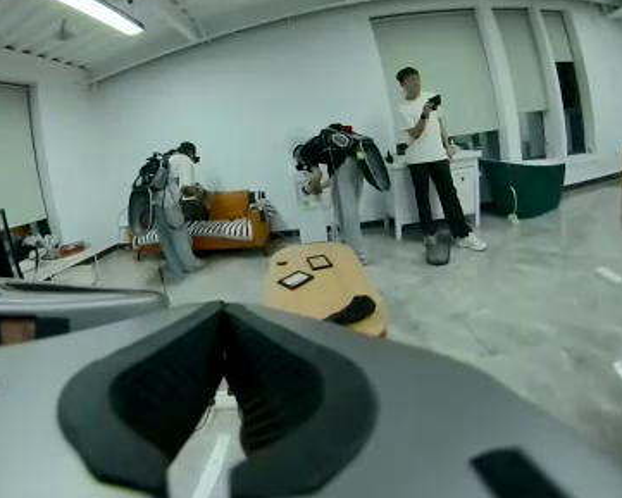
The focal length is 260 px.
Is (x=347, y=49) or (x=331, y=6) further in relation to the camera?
(x=347, y=49)

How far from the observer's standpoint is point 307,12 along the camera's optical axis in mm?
2269

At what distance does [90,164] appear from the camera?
2520mm

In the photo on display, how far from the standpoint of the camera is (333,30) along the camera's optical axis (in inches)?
93.48

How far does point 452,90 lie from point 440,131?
1073 millimetres

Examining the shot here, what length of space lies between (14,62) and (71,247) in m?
2.199

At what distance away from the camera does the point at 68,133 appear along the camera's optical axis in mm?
2079

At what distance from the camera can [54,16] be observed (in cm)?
94.1

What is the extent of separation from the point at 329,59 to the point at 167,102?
2.079 metres

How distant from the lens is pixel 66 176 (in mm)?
2170

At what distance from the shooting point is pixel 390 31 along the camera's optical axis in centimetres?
250.4

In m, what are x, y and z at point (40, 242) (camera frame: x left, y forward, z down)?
(2.848, 1.892, 0.121)

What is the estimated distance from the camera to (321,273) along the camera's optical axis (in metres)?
1.378

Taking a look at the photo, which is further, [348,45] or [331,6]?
[348,45]

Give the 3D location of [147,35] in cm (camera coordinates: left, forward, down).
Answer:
(177.8, 192.3, -243.4)

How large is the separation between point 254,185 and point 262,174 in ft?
0.540

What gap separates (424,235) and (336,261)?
1.446m

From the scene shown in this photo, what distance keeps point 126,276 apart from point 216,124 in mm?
2052

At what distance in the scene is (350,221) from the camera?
87.78 inches

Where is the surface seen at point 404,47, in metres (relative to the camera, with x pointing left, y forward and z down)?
(-1.273, 2.578, -2.268)
